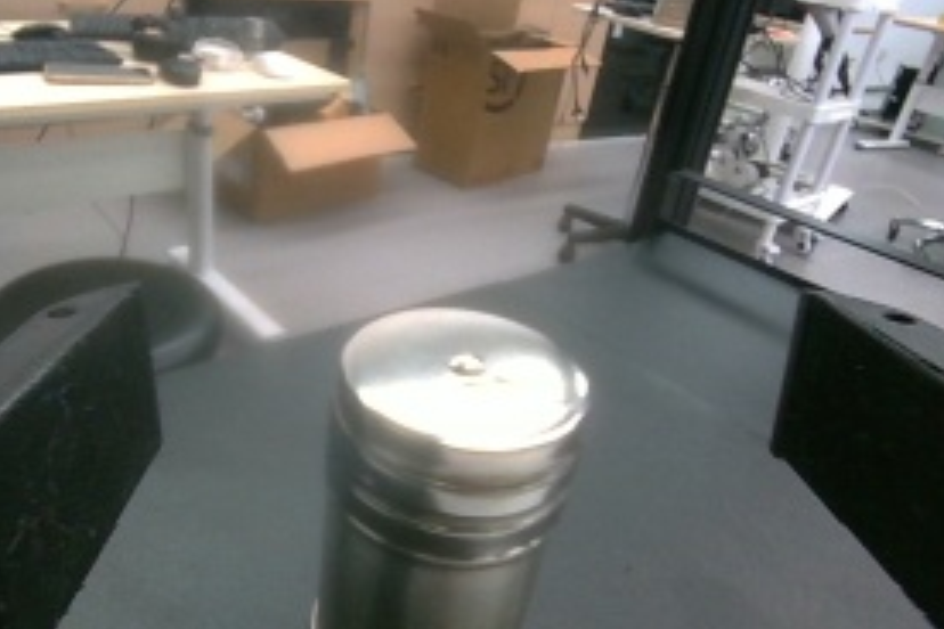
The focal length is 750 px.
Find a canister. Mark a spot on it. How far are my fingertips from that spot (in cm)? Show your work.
Where the fingertips would meet: pixel (454, 348), depth ≈ 11.4 cm
Canister: pixel (446, 511), depth ≈ 10.8 cm
Forward = object depth − fingertip depth = 10.8 − 11.4 = -0.6 cm
Right of the fingertips ≈ -0.2 cm
Down from the fingertips ≈ 2.3 cm
Straight-line distance = √(forward² + right² + down²) = √((-0.6)² + (-0.2)² + 2.3²) = 2.4 cm
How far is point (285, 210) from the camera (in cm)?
229.6
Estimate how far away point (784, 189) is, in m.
2.375
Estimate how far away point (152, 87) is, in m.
1.186
